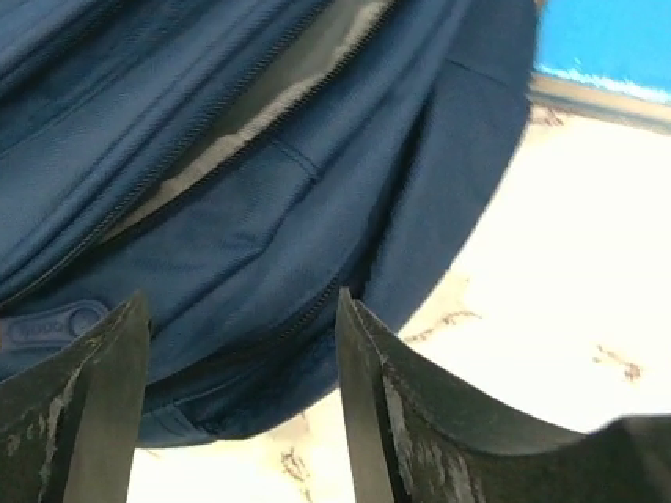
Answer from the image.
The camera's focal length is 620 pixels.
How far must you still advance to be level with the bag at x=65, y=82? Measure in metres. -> 0.055 metres
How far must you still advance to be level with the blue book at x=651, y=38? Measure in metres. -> 0.123 metres
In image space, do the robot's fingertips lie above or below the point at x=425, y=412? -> Above
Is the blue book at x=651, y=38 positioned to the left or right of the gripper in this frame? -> Right
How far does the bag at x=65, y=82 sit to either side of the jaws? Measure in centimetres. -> 4.7 centimetres to the left
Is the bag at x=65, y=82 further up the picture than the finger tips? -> Yes
